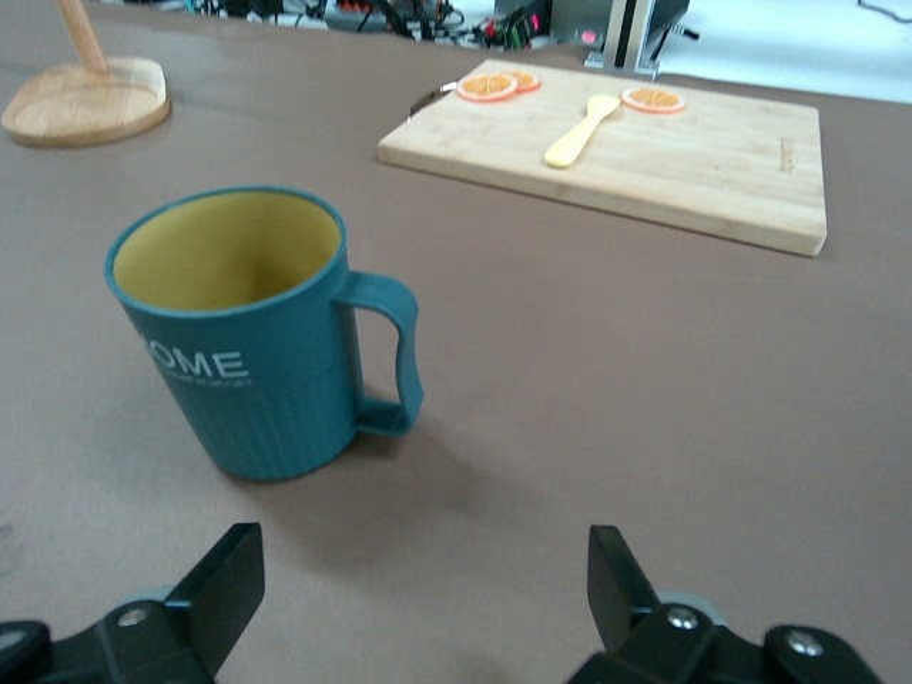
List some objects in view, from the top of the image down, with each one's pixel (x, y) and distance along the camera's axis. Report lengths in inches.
orange slice: [526, 81], 21.3 in
orange slice: [493, 86], 20.5 in
orange slice: [640, 99], 20.1 in
wooden paper towel holder: [100, 99], 20.7 in
yellow butter knife: [562, 153], 16.4 in
wooden cutting board: [745, 170], 16.4 in
blue mug: [244, 299], 10.0 in

